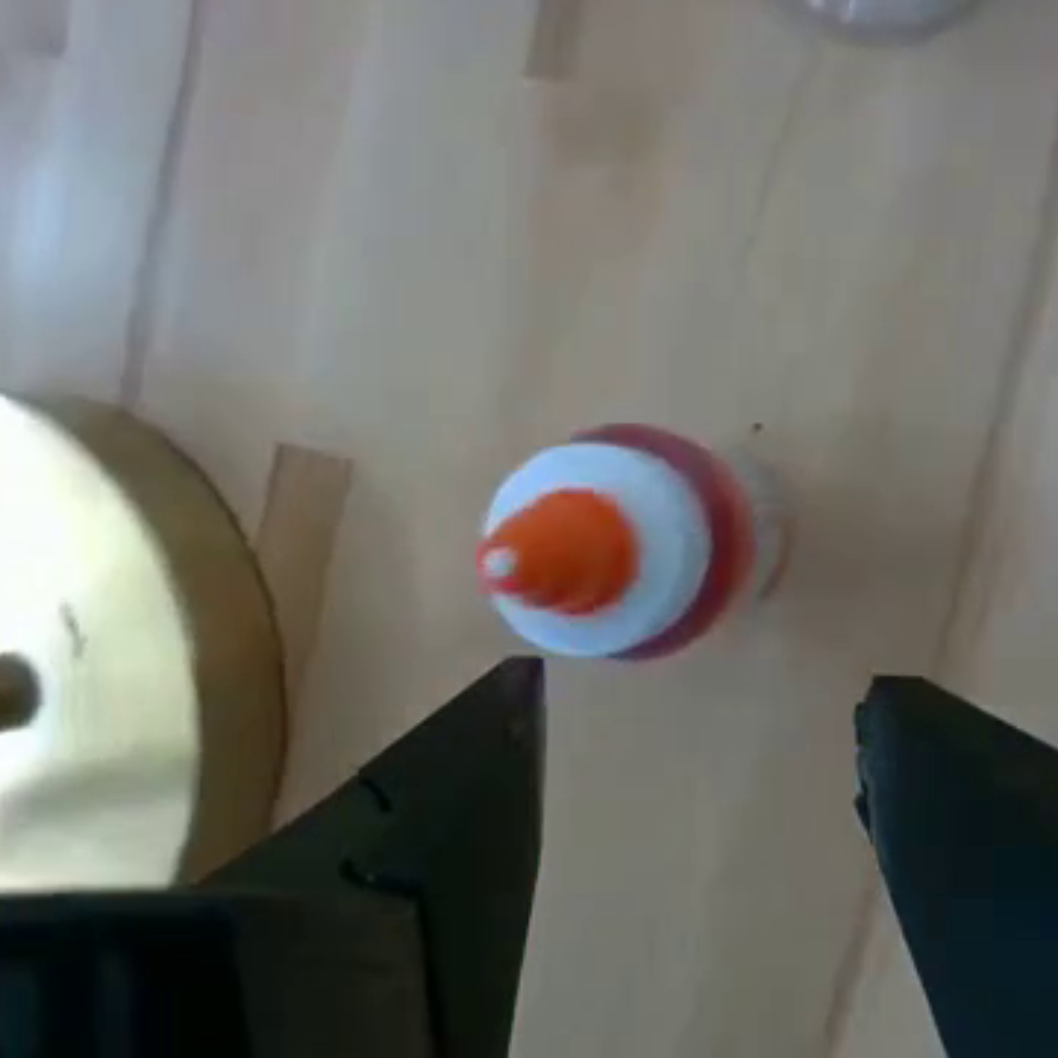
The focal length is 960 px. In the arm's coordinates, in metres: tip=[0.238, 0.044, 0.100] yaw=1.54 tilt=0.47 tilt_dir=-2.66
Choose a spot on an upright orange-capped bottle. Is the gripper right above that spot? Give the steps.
Upright orange-capped bottle: at (618, 551)
Going straight down, the gripper lands at: (785, 652)
Offset right in the picture ≈ -0.012 m
Offset up in the picture ≈ 0.018 m
Picture right, in the arm's axes = (cos(yaw), sin(yaw)) = (cos(1.54), sin(1.54)) = (0.031, 1.000)
Picture up, in the arm's axes = (-sin(yaw), cos(yaw)) = (-1.000, 0.031)
Move = offset right × picture right + offset up × picture up = -0.012 × (0.031, 1.000) + 0.018 × (-1.000, 0.031) = (-0.018, -0.011) m
Target = tip + move = (0.238, 0.044) + (-0.018, -0.011) = (0.220, 0.033) m
Length of the move = √((-0.018)² + (-0.011)²) = 0.021 m
Lined up (within 0.02 m)? 0.021 ≥ 0.02, so no
